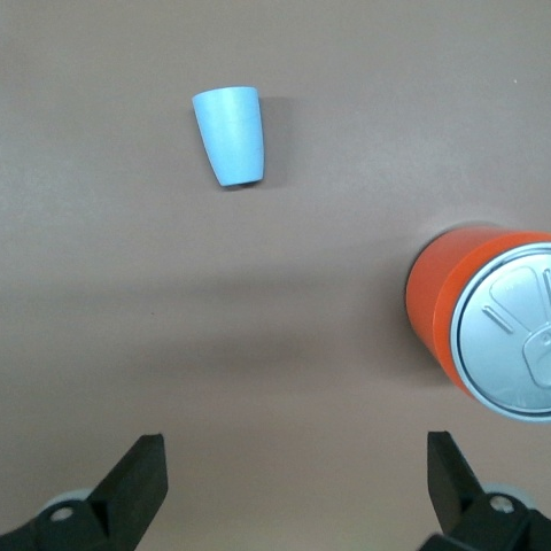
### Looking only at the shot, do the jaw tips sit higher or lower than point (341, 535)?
higher

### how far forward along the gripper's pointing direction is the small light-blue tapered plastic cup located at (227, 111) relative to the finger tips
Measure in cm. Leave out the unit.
37.1

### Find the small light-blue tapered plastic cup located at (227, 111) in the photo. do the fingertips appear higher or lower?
lower

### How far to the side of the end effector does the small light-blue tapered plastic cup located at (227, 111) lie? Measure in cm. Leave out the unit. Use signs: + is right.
-9.9

